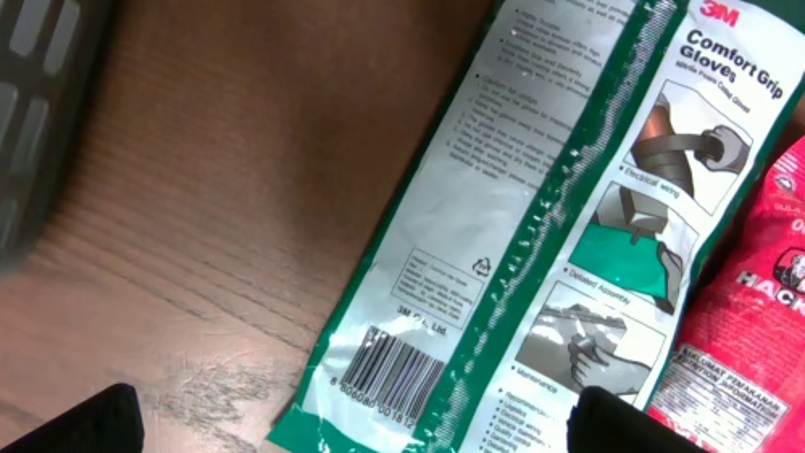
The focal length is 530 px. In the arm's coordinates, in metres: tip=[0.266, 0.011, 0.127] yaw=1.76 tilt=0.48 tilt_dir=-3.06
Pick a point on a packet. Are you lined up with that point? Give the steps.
Packet: pixel (586, 166)
Spot straight below the gripper: (332, 315)
Gap right in the picture: about 0.105 m
Gap up in the picture: about 0.064 m
Picture right, in the arm's axes = (cos(yaw), sin(yaw)) = (cos(1.76), sin(1.76)) = (-0.188, 0.982)
Picture up, in the arm's axes = (-sin(yaw), cos(yaw)) = (-0.982, -0.188)
Move = gap right * picture right + gap up * picture up = 0.105 * (-0.188, 0.982) + 0.064 * (-0.982, -0.188) = (-0.083, 0.091) m
Goal = tip + move = (0.266, 0.011) + (-0.083, 0.091) = (0.183, 0.102) m
Distance to move = sqrt((-0.083)^2 + 0.091^2) = 0.123 m
Lined up (within 0.02 m)? 0.123 >= 0.02, so no
